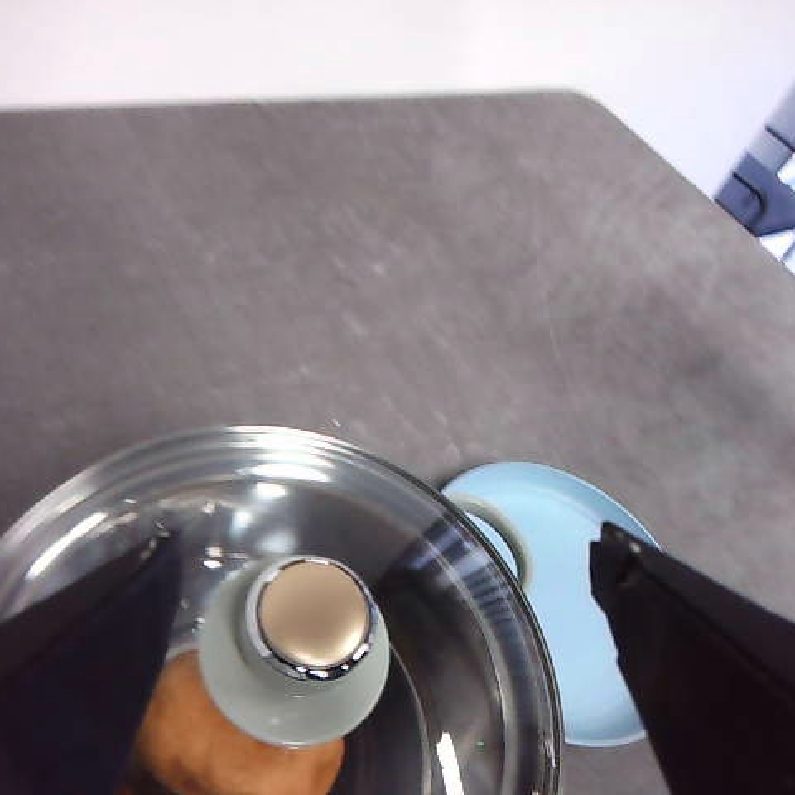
> Turned a quarter turn clockwise, would the lid at 464,719 sit above the orange-brown potato at 191,749 in the picture?
no
> If this photo were flipped left to right, would the orange-brown potato at 191,749 appear to the right or left of the lid at 464,719?
right
